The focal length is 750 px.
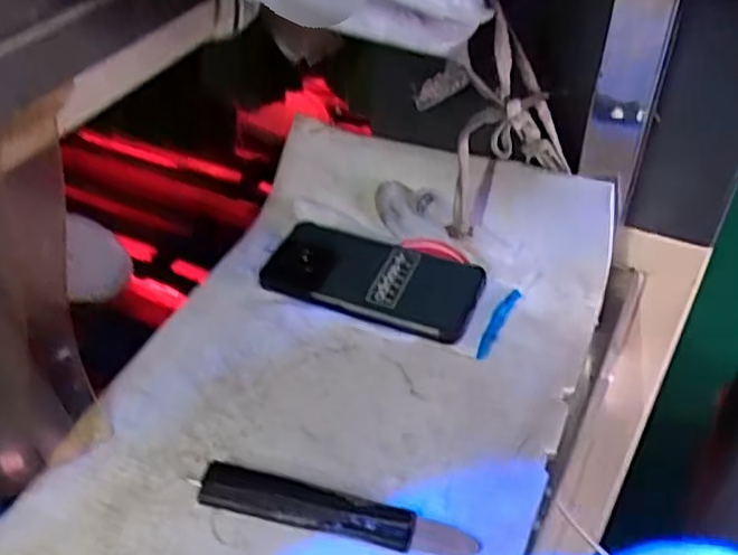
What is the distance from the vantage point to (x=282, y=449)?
19.22 inches

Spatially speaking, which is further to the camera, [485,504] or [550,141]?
[550,141]

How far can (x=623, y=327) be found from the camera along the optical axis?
64.1 centimetres

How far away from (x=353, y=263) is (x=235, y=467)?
204 mm

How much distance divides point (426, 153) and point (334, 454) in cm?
27.6

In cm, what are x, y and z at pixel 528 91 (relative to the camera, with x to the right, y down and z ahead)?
(10.5, -12.3, 49.4)

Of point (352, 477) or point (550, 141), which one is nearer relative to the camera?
point (352, 477)

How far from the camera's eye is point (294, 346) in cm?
54.9

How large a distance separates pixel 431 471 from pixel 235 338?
0.568ft

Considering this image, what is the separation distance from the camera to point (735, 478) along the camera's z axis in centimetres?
81.8

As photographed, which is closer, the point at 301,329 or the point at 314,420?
the point at 314,420

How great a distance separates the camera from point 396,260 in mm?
595

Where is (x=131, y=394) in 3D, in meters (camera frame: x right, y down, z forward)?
(-0.162, 0.080, 0.512)

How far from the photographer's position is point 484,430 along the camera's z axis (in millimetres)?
499

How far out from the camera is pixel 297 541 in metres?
0.435

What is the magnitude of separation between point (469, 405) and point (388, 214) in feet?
0.620

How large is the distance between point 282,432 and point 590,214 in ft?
0.897

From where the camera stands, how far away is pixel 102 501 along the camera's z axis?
1.501ft

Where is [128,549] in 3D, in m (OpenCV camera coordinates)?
(-0.139, 0.157, 0.433)

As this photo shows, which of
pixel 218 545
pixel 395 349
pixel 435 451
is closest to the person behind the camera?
pixel 218 545

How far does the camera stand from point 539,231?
0.589 metres

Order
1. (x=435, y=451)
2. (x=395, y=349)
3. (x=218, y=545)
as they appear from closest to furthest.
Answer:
(x=218, y=545) < (x=435, y=451) < (x=395, y=349)

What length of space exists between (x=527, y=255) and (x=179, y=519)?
0.322 m
